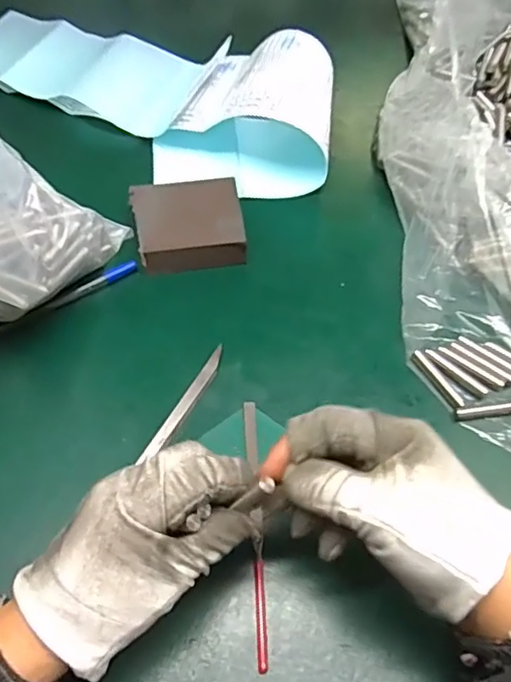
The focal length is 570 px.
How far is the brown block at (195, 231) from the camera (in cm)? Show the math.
Edges: (134, 230), (243, 216)
Actual size ≈ 8.3 cm
Size in the image = √((243 − 134)² + (230 − 216)²) = 110 px
Distance = focal length × actual size ÷ size in the image = 570 × 8.3 ÷ 110 = 43.0 cm
